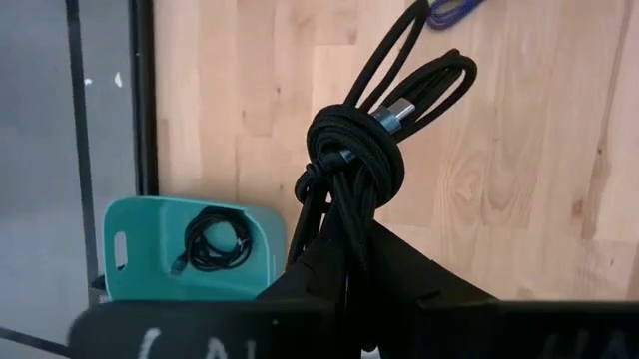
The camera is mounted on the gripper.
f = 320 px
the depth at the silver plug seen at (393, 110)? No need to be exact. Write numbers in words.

Twelve centimetres

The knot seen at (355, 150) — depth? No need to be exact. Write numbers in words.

Ten centimetres

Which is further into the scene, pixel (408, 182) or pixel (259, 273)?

Pixel (259, 273)

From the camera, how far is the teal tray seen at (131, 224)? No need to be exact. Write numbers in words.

Thirty-eight centimetres

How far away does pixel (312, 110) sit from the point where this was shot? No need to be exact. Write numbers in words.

Thirty-six centimetres

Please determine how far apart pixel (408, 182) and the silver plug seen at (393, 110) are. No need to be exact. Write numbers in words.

Twenty-four centimetres

